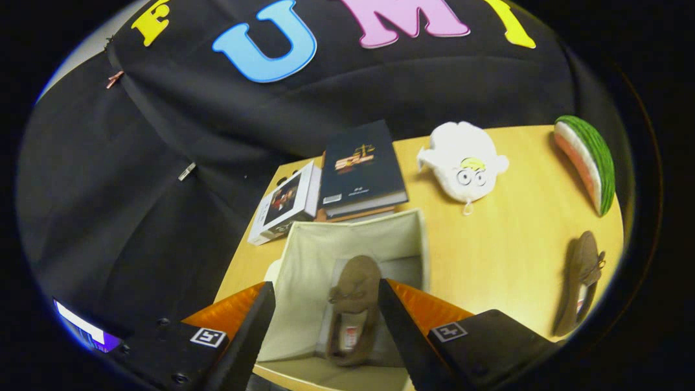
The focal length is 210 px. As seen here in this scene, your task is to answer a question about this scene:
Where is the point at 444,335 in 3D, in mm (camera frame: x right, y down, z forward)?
(42, 65, 62)

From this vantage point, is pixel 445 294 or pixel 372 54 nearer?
pixel 445 294

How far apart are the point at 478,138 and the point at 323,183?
346 millimetres

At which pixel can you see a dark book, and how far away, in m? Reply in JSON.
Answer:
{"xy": [361, 165], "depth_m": 0.427}

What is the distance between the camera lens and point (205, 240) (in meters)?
0.792

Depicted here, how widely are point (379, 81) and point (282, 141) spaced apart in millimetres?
418

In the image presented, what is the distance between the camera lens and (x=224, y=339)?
0.186ft

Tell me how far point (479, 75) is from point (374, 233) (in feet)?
2.069

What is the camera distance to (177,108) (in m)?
0.553

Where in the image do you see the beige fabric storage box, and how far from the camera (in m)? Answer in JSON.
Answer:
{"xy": [321, 263], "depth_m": 0.336}

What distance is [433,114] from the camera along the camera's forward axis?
0.599 metres

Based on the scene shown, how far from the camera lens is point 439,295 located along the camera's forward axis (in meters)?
0.307

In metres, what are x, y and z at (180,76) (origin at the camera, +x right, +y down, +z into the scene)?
(-0.576, -0.500, 0.453)

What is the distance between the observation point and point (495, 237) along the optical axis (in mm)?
321

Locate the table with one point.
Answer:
(510, 243)

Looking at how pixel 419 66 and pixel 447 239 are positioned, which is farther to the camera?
pixel 419 66

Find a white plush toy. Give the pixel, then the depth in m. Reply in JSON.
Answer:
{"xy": [464, 162], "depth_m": 0.351}

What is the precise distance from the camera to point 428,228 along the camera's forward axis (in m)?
0.403

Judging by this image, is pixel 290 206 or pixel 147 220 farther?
pixel 147 220

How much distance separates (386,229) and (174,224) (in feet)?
2.870

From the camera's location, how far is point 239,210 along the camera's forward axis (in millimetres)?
955

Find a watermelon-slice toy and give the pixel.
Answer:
(590, 159)
